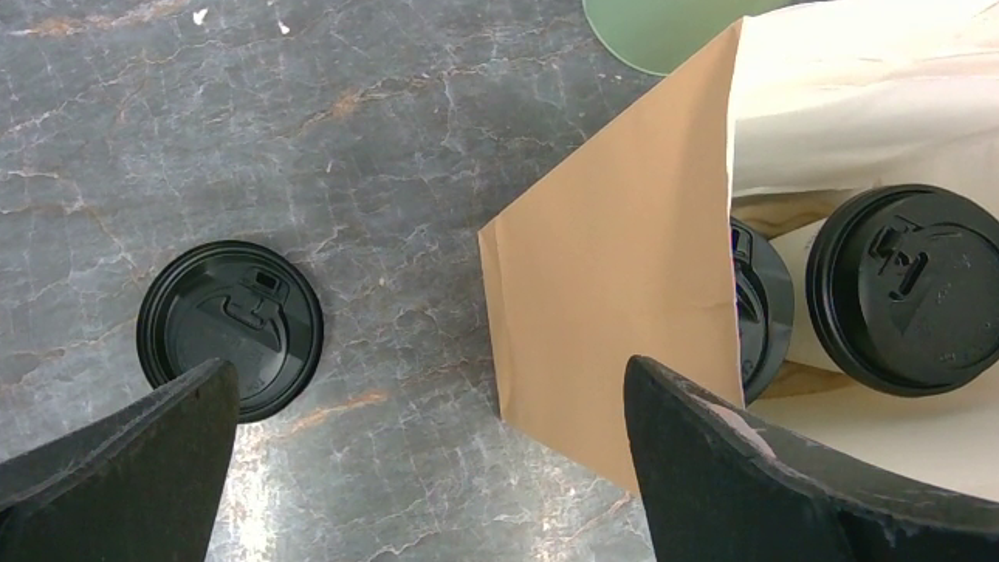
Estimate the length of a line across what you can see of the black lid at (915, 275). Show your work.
True span: about 8.5 cm
Edge pixels: (915, 186), (915, 395)
Apparent span = 395 - 186 = 209 px
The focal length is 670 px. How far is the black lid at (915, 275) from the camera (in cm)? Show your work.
Distance = focal length * true span / apparent span = 670 * 8.5 / 209 = 27.2 cm
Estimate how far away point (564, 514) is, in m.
0.385
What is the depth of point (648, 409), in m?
0.131
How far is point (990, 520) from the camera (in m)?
0.061
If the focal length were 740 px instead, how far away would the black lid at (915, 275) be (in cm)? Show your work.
Distance = focal length * true span / apparent span = 740 * 8.5 / 209 = 30.1 cm
